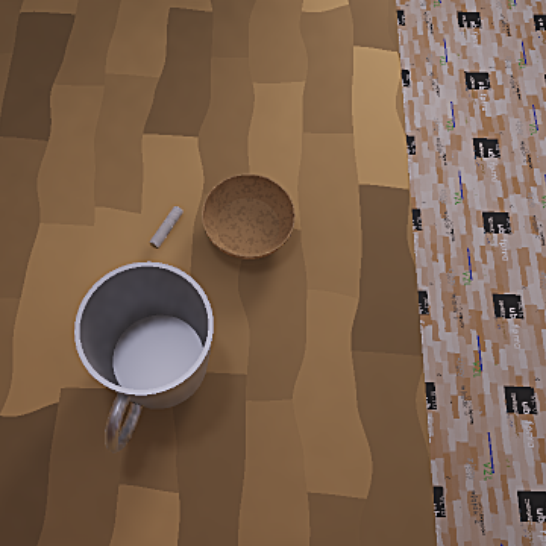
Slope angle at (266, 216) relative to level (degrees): 1 degree
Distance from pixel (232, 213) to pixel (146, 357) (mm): 159 millimeters
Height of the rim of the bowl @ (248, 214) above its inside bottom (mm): 23 millimeters
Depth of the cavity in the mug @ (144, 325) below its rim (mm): 95 millimeters
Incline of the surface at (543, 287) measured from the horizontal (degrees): 0 degrees
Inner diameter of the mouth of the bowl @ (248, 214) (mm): 82 millimeters
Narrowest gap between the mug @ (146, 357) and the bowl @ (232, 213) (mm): 62 millimeters
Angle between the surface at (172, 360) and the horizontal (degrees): 0 degrees
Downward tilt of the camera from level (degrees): 67 degrees
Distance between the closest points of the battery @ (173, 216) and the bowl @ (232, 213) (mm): 27 millimeters
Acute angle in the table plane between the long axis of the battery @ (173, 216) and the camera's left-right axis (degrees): 61 degrees
